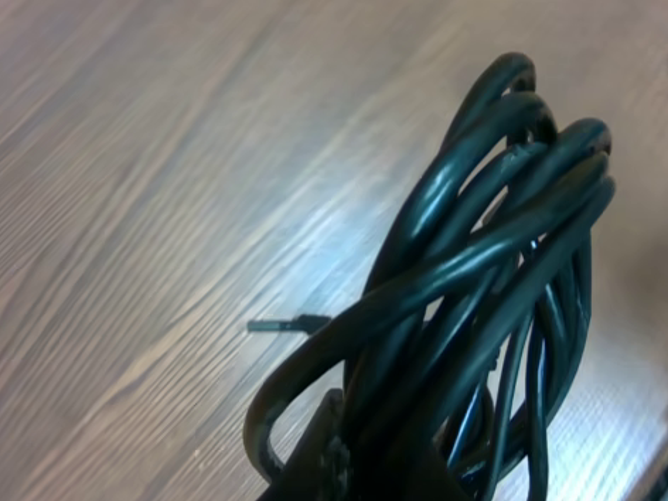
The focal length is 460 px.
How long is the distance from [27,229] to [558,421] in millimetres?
453

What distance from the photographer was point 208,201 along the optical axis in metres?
0.392

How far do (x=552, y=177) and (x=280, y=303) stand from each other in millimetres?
306

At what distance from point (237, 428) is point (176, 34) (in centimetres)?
34.0

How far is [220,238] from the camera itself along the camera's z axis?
386mm

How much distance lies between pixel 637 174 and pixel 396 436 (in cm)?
39.3

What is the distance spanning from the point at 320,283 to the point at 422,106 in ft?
0.575

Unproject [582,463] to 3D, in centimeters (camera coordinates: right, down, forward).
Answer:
(19.0, 16.3, 33.3)

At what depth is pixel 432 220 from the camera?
80 mm

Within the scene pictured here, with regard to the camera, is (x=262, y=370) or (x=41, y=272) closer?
(x=262, y=370)

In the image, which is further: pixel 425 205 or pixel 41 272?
pixel 41 272

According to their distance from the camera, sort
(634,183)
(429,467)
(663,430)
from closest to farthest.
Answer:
(429,467) < (663,430) < (634,183)

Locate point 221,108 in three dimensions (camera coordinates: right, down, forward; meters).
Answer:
(-0.095, -0.122, 0.406)

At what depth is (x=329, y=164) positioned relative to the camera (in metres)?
0.390

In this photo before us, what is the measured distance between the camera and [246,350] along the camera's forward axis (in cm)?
36.9

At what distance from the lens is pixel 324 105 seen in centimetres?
39.9

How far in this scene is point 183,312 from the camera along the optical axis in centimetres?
37.8

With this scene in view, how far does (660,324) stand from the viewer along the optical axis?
345 mm

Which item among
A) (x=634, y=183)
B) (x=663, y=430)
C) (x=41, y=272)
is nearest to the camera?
(x=663, y=430)

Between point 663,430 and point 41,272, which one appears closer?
point 663,430

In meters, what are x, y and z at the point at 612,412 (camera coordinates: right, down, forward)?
(0.217, 0.127, 0.337)

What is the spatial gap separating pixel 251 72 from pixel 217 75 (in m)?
0.030

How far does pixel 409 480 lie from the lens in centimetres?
6.4
